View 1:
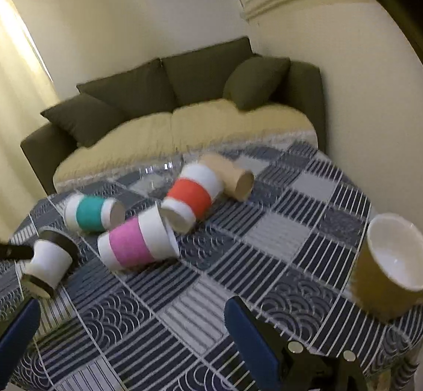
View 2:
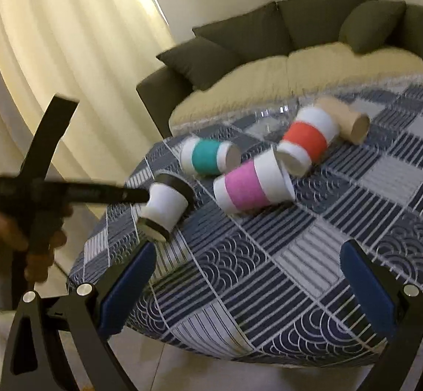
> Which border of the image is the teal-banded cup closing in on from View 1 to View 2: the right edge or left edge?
right edge
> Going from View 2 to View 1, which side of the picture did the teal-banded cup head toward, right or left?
left
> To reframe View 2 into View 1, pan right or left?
right
